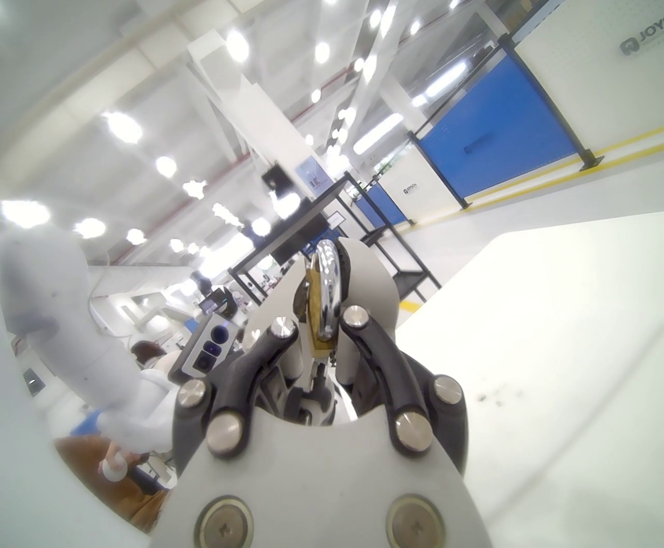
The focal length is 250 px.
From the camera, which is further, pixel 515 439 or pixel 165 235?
pixel 165 235

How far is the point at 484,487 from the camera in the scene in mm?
237

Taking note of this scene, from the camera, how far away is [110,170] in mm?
3245

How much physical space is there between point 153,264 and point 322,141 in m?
4.703

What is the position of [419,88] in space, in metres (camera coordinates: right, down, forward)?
(1.862, -3.555, 4.934)

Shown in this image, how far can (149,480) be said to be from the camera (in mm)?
896

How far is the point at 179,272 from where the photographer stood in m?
5.620

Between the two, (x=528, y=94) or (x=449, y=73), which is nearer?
(x=528, y=94)

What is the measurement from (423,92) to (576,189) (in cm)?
432.7

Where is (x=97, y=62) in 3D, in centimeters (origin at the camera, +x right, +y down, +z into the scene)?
(-217.6, -189.9, 211.7)

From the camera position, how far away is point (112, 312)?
4.819 m

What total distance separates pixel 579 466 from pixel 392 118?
6.047m

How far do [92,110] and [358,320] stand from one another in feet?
11.260

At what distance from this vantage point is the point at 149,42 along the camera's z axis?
219.4 cm

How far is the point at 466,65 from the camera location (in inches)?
163.83

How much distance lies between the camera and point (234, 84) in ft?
9.093

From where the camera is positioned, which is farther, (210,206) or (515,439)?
(210,206)

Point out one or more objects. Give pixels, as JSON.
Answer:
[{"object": "lock", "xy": [326, 296]}]
